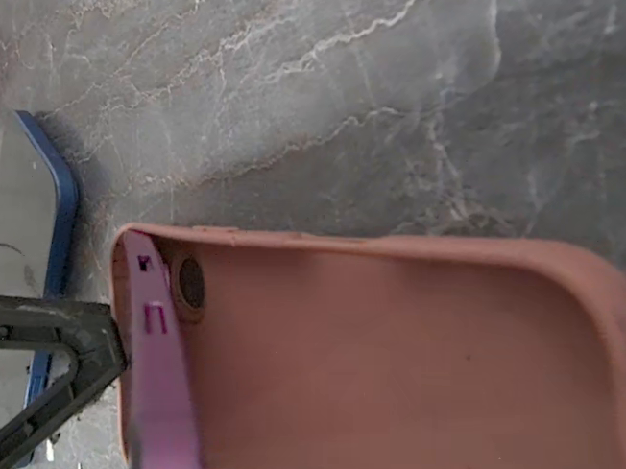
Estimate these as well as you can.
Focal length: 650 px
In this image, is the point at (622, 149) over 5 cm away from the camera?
Yes
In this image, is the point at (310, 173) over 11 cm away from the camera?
Yes
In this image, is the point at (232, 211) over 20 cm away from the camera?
No
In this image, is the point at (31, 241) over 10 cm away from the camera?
Yes
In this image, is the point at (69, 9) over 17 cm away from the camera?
Yes
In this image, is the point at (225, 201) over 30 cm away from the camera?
No
